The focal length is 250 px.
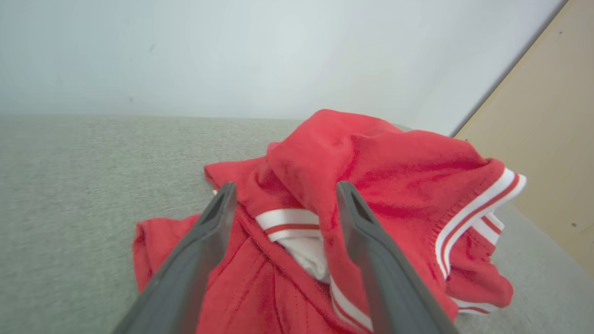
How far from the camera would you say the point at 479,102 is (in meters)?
1.070

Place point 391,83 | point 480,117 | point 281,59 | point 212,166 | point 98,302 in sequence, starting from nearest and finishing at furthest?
point 98,302 → point 212,166 → point 281,59 → point 391,83 → point 480,117

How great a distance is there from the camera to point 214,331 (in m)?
0.112

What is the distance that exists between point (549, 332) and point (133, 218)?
37.8 cm

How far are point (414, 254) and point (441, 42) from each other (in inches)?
30.37

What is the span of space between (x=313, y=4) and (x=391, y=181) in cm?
43.6

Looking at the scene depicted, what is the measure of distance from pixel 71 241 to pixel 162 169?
0.079 meters

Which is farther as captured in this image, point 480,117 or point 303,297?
point 480,117

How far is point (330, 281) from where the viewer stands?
4.90 inches

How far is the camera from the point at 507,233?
373 mm

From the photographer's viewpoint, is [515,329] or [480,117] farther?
[480,117]

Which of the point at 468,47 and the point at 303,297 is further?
the point at 468,47

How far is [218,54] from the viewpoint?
434 mm

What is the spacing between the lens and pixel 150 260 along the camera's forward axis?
0.121 meters

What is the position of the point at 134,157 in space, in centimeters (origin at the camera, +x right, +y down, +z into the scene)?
(-12.7, -0.7, 19.0)

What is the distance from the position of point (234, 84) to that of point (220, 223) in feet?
1.498

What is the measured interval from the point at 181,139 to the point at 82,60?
0.846ft

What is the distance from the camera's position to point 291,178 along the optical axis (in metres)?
0.146

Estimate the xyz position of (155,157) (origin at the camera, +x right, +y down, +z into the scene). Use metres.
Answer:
(-0.115, -0.007, 0.200)

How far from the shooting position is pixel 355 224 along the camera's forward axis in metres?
0.083

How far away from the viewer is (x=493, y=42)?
840mm

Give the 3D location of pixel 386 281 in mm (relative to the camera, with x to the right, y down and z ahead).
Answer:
(23, 29, 66)

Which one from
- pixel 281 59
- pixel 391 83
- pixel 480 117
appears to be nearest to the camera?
pixel 281 59
